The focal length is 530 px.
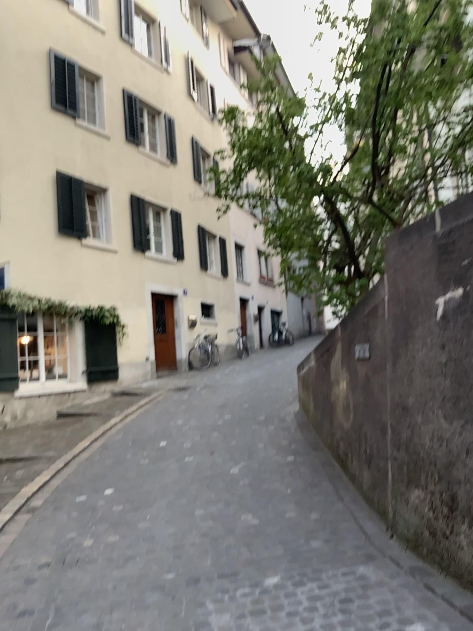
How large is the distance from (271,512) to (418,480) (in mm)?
1429

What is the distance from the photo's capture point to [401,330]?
363cm

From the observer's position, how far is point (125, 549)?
3855mm

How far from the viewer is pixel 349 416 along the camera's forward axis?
15.7 feet

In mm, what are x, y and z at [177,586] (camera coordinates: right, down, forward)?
(-366, 1661, 3221)

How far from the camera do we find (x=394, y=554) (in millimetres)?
3381

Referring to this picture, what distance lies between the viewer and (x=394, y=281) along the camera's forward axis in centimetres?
374

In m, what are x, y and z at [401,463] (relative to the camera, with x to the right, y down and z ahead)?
(1.10, 1.00, 3.54)

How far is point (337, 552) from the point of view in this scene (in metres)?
3.49

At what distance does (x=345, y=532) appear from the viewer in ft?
12.4

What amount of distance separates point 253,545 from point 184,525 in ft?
2.37

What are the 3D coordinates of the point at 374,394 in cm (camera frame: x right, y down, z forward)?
(105, 62, 407)

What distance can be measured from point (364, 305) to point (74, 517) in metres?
3.14

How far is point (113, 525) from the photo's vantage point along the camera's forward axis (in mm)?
4359

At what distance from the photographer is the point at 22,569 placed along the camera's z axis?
371 cm
